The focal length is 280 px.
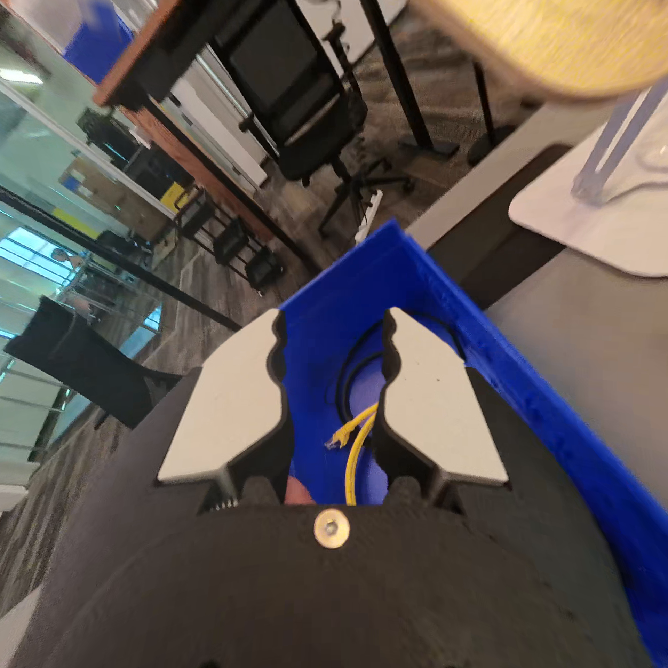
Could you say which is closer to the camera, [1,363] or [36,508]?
[36,508]

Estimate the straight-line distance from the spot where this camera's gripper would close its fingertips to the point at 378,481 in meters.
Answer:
0.191

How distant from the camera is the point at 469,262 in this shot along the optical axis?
0.313 meters

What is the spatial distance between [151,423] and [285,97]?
1941 mm

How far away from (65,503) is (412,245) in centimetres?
374.1

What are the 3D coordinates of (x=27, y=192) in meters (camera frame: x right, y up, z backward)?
(-4.441, 2.053, -4.058)

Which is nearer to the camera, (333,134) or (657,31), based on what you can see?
(657,31)

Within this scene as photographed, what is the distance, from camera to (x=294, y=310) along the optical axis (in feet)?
1.023

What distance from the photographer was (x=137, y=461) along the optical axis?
0.208 feet

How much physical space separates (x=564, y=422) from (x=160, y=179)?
475.4 centimetres

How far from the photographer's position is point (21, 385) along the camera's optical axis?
3777 millimetres

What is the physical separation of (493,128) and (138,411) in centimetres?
199.7

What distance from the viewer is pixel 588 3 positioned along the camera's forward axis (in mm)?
113

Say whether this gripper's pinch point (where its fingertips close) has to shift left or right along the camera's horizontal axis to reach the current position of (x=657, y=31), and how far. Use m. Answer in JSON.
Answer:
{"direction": "right", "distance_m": 0.128}

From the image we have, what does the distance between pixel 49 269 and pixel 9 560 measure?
150.03 inches

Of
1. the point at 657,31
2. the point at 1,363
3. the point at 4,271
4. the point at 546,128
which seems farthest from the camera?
the point at 4,271

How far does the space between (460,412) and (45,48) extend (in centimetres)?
563.0

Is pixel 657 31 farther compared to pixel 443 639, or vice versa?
pixel 657 31

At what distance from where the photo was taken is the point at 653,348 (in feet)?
0.629

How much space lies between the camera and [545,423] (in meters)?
0.154

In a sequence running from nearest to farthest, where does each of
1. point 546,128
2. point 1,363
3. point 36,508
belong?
point 546,128, point 36,508, point 1,363

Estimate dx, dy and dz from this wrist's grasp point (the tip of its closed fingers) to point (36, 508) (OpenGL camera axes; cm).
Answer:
(-309.7, -183.1, -277.6)

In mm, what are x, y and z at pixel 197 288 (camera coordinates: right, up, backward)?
(-1518, 500, -3108)

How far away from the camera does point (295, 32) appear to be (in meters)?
1.376

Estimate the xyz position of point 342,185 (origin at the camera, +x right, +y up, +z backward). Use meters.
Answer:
(0.059, 0.995, -1.879)

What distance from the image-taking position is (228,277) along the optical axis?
2733 millimetres

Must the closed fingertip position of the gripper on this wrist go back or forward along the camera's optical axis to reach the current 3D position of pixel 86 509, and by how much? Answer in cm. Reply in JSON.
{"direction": "back", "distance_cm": 8.8}
